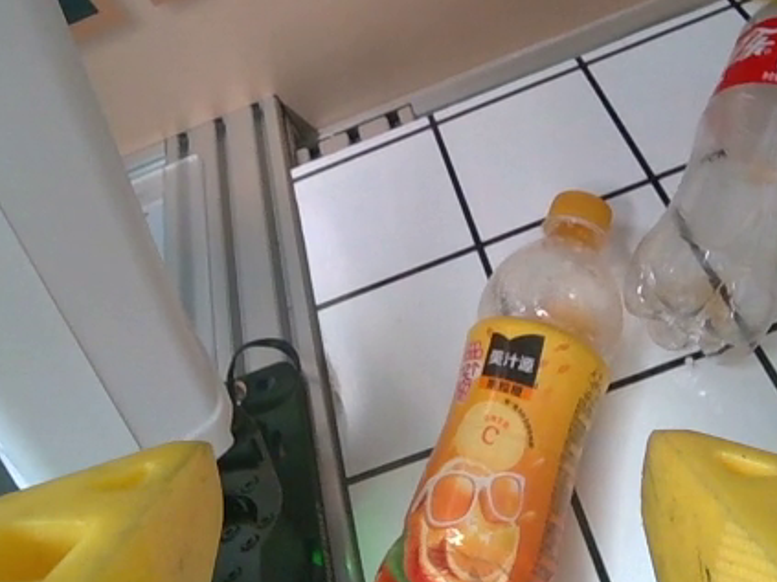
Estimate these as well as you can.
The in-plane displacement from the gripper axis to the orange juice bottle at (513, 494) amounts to 3.4 centimetres right and 13.8 centimetres down.
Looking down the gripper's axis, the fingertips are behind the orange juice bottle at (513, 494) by 12.0 centimetres.
